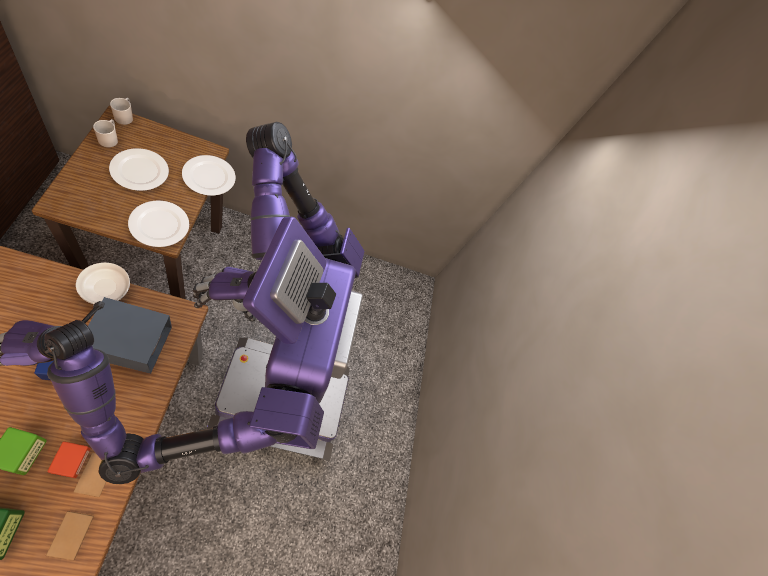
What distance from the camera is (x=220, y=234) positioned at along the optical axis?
3078mm

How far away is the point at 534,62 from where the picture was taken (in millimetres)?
1930

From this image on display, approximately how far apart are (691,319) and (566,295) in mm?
588

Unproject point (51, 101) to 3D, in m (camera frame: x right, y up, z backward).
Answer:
(-1.926, 1.080, -2.595)

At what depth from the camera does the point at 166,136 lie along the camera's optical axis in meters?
2.364

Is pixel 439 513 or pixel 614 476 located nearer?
pixel 614 476

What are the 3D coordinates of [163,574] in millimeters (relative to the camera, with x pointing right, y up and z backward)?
(-1073, -1395, -2181)

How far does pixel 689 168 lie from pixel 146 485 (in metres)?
2.743

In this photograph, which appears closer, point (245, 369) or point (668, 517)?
point (668, 517)

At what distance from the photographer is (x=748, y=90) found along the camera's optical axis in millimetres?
1271

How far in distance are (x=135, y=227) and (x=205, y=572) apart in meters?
1.728

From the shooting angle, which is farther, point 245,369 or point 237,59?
point 245,369

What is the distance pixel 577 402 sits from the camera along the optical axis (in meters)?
1.544

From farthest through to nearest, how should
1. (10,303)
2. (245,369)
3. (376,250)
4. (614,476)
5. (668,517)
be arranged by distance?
(376,250)
(245,369)
(10,303)
(614,476)
(668,517)

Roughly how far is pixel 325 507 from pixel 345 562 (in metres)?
0.298

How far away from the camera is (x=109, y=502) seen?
165.8cm

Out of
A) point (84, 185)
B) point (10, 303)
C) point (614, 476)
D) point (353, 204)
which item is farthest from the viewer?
point (353, 204)

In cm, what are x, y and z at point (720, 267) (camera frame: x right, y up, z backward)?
(88.9, 5.4, -118.4)

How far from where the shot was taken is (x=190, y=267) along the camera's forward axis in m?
2.905

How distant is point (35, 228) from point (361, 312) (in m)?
2.065

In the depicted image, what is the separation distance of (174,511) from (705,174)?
269.9cm

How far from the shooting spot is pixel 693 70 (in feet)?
4.934

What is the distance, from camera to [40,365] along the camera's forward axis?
5.581 feet
